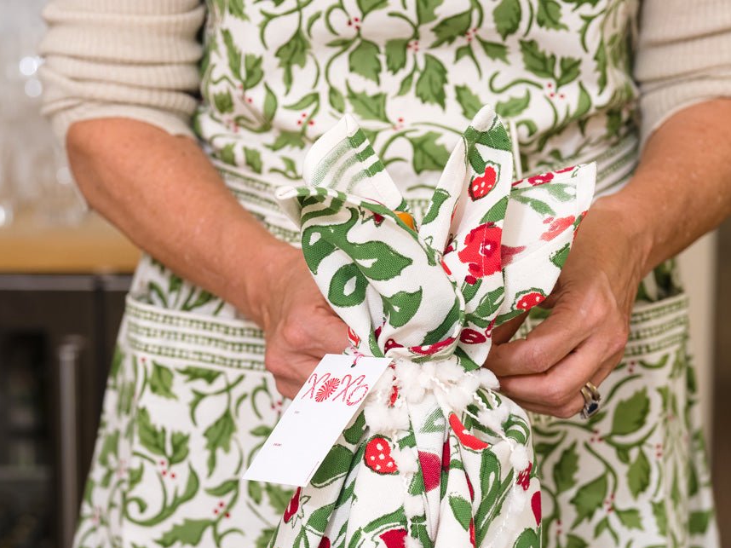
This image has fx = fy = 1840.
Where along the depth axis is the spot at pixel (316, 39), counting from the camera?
about 1218 millimeters
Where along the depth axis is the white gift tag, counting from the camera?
about 927 millimeters
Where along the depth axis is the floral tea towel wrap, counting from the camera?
about 912 millimeters
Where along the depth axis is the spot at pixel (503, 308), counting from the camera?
about 945 millimeters
